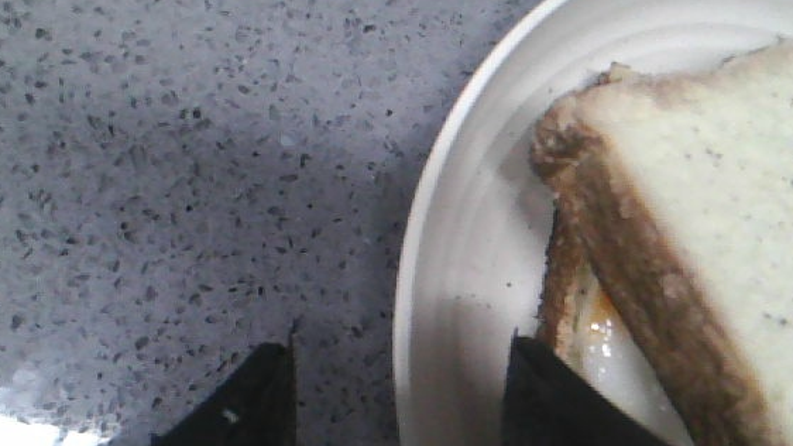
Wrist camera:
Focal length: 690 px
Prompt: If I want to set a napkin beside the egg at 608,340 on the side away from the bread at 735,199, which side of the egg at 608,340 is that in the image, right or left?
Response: left

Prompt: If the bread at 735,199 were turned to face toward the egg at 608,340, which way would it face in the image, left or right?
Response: left

